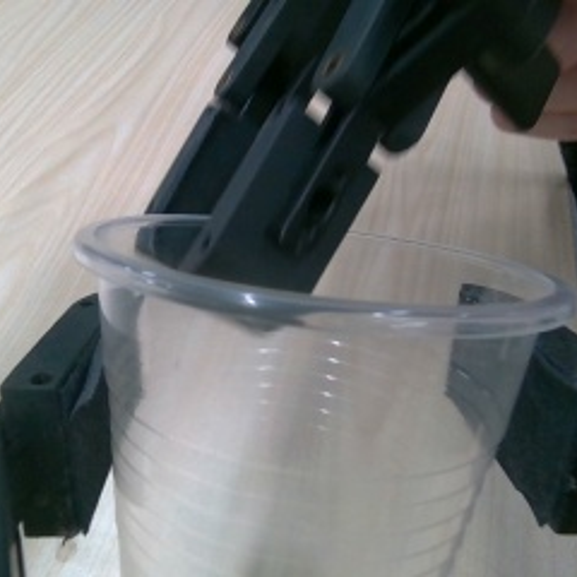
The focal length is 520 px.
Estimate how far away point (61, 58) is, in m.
0.35
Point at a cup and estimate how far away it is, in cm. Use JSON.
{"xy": [311, 407], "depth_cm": 6.1}
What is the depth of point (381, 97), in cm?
8.9
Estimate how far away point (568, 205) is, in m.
0.24
